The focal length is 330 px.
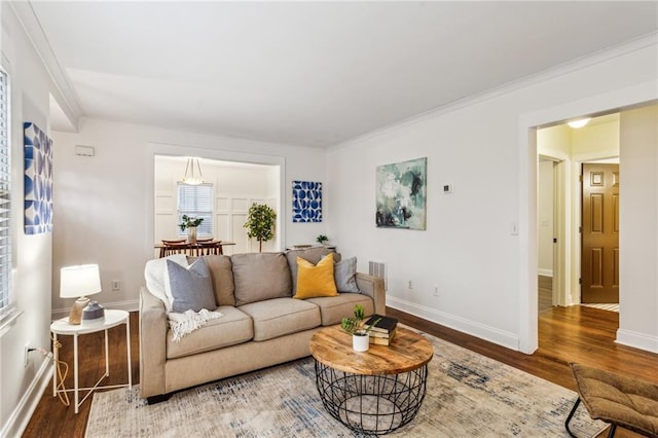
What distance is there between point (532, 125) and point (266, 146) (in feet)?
12.6

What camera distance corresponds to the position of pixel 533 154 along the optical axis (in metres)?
3.11

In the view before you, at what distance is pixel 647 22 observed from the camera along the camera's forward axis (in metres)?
2.18

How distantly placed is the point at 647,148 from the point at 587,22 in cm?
193

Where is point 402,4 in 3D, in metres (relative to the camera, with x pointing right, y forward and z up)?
(0.44, 1.98, 1.29)

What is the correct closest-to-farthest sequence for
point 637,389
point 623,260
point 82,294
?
point 637,389 < point 82,294 < point 623,260

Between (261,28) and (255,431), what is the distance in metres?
2.57

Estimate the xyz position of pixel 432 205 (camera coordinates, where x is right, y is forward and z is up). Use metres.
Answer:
(1.27, 4.04, 0.17)

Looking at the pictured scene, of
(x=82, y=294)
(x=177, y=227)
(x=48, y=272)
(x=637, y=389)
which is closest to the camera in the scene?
(x=637, y=389)

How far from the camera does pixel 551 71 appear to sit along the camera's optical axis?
2.85 m

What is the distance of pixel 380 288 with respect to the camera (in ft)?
11.1

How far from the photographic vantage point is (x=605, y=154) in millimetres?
4430

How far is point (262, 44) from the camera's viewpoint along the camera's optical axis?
7.95 ft

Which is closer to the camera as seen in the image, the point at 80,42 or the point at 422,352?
the point at 422,352

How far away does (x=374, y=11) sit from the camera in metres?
2.04

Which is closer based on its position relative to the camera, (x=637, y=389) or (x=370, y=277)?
(x=637, y=389)

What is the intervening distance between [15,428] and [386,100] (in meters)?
3.91

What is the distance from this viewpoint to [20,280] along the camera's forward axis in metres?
2.09

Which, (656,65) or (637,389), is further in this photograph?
(656,65)

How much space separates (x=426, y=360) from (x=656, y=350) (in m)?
2.82

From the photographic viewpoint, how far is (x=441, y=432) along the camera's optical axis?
194cm

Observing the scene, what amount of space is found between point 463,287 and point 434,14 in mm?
2732

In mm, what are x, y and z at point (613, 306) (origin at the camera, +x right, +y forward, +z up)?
(3951, 4570, -1222)
